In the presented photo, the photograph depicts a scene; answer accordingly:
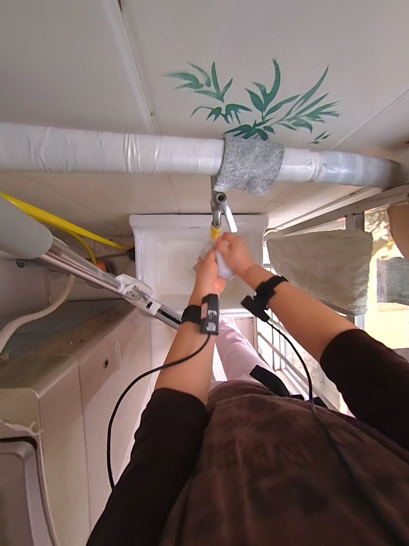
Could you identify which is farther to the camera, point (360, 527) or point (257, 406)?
point (257, 406)

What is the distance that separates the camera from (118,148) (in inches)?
8.86

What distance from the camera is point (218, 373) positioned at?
2.891 feet

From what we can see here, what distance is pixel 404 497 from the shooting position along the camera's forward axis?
0.146 m

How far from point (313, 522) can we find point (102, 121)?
0.468 m

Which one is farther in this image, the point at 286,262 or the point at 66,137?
the point at 286,262

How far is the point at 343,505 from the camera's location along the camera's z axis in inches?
5.89

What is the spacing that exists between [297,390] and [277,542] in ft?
3.444

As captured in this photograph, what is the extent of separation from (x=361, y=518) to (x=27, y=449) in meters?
0.477

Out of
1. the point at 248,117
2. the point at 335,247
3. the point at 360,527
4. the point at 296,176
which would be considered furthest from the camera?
the point at 335,247

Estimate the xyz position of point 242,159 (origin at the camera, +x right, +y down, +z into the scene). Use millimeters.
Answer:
(52, -154, 261)

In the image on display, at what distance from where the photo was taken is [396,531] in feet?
0.436

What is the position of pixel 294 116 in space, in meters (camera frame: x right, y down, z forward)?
(0.120, -0.208, 0.256)

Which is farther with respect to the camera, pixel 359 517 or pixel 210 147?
pixel 210 147

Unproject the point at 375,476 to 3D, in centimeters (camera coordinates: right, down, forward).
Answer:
(14.5, 17.2, 16.3)

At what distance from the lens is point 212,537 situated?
5.54 inches

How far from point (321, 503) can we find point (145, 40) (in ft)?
1.353

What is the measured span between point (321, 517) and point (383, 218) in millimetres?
625

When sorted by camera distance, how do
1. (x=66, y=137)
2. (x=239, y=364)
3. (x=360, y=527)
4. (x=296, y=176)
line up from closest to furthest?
(x=360, y=527)
(x=66, y=137)
(x=296, y=176)
(x=239, y=364)

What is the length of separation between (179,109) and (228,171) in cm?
9.6

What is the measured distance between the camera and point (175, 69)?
191mm

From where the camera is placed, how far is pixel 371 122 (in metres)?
0.271

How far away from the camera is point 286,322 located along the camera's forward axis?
372 millimetres
